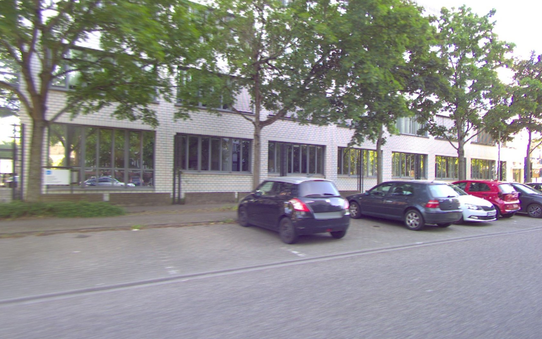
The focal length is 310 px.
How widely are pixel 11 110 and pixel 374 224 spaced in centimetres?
1989

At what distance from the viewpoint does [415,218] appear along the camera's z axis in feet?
31.1

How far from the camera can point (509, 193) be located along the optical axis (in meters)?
12.3

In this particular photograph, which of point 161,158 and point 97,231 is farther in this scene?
point 161,158

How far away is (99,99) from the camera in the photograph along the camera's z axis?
1355 centimetres

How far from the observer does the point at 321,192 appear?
24.1 feet

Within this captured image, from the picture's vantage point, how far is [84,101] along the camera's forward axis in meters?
15.1

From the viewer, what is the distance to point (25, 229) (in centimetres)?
749

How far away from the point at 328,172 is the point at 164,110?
11485mm

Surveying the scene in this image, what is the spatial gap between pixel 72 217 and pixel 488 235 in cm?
1171

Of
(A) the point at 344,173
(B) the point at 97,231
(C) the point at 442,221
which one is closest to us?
(B) the point at 97,231

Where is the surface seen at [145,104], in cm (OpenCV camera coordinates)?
(-535, -266, 1361)

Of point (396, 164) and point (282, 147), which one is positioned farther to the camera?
point (396, 164)

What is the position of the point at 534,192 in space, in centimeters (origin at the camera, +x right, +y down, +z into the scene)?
(1128, 95, 1326)

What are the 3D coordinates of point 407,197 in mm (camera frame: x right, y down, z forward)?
(4236, 851, 9700)

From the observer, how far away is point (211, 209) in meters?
11.6

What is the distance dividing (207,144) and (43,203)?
13.6 m

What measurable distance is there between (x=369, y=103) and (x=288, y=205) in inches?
215

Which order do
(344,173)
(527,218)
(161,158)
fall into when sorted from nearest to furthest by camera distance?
1. (527,218)
2. (161,158)
3. (344,173)

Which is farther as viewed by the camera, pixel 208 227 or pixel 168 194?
pixel 168 194

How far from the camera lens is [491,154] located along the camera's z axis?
107 feet

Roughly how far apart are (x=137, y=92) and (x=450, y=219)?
11.3 m

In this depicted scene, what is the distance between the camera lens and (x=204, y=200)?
14607 millimetres
